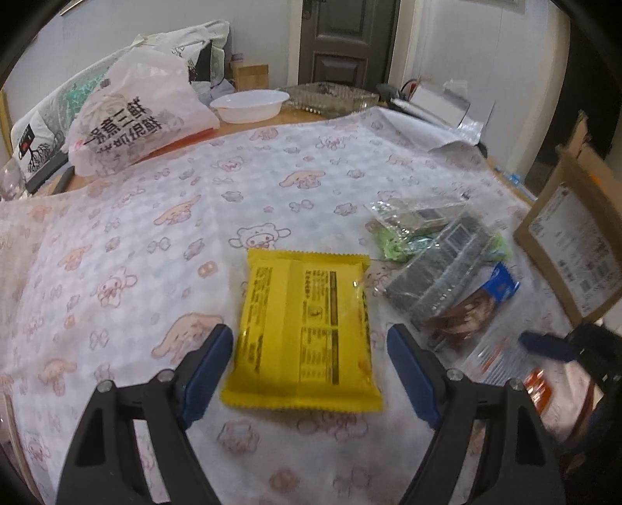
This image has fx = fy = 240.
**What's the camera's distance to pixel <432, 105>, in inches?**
12.1 in from the camera.

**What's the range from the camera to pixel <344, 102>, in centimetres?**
About 35.5 cm.

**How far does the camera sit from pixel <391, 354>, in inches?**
Around 4.4 in.

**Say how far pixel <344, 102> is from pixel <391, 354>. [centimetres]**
Around 41.6 cm, point to point.

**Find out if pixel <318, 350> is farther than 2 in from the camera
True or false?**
true

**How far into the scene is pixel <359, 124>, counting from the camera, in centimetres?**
Roughly 35.3 cm.

